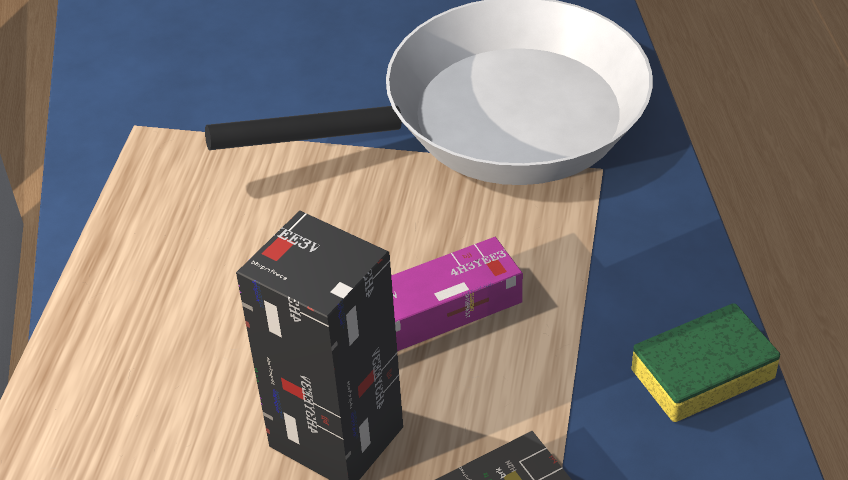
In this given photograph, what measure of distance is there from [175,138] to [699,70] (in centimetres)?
152.5

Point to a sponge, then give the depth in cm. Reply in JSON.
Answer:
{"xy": [704, 362], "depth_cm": 107.7}

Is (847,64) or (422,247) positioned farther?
(847,64)

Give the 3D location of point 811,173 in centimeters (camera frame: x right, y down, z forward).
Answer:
(65.7, -11.3, 243.6)

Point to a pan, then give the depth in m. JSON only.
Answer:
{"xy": [494, 93], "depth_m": 1.344}

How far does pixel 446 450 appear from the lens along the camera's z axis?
106.3cm

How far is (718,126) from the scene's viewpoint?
253.0 centimetres

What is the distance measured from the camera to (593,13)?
1.36m

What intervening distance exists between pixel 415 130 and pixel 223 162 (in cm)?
18.2

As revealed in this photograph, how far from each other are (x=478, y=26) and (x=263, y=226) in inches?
12.11

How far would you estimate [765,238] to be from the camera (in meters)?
2.33

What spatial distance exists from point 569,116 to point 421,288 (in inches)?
10.88

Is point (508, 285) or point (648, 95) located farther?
point (648, 95)

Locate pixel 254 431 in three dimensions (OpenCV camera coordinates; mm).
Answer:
(-128, 144, 1082)

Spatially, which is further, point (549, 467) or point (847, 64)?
point (847, 64)

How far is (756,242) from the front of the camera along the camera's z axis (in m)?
2.33

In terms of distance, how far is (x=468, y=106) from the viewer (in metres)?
1.33

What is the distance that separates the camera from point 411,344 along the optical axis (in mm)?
1134

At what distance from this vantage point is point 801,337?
7.161 feet
